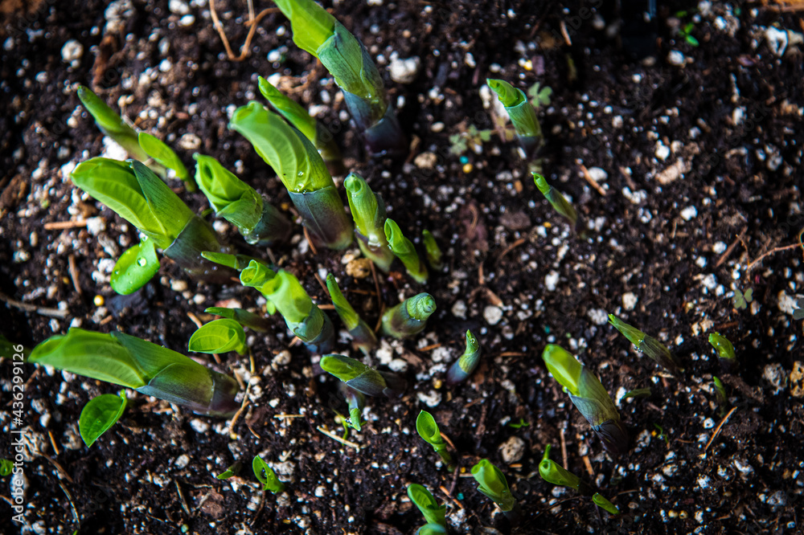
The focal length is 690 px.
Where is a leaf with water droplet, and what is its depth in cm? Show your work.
Position in the image: (135, 267)
Edge pixels: (116, 291), (153, 245)
Apparent span = √((153 - 116)² + (291 - 245)²) = 59 px
Actual span ≈ 1.8 cm
Distance = focal length · actual span / apparent span = 690 · 1.8 / 59 = 21.1 cm
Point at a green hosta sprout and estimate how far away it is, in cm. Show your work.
Position in the image: (141, 369)
Edge pixels: (41, 343), (234, 396)
Apparent span = √((234 - 41)² + (396 - 343)²) = 200 px
Actual span ≈ 5.5 cm
Distance = focal length · actual span / apparent span = 690 · 5.5 / 200 = 19.0 cm
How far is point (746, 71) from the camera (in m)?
0.26
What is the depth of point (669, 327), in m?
0.23
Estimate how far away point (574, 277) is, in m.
0.24
